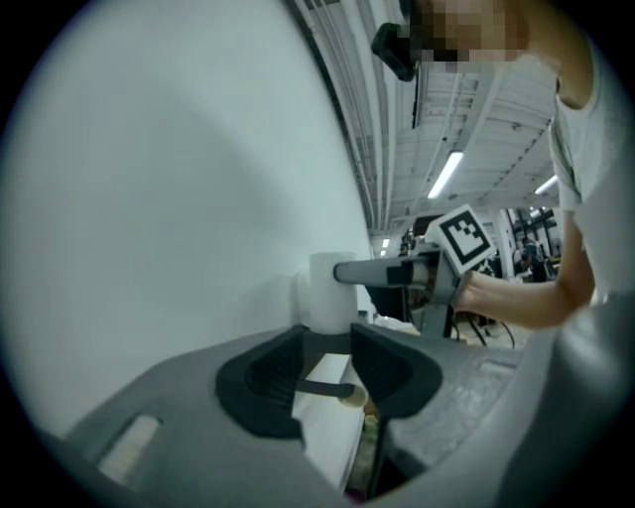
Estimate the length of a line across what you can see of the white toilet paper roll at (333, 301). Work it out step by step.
Actual size ≈ 9.2 cm
Edge pixels: (333, 253), (333, 333)
Size in the image = 333 − 253 = 80 px
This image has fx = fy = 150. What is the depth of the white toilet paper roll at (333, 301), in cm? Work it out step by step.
Depth = focal length × actual size ÷ size in the image = 150 × 9.2 ÷ 80 = 17.2 cm
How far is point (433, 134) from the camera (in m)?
1.299
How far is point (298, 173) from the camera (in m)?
0.248
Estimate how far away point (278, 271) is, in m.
0.170
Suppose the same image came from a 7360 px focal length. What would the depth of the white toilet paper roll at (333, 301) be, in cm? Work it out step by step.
Depth = focal length × actual size ÷ size in the image = 7360 × 9.2 ÷ 80 = 846.4 cm
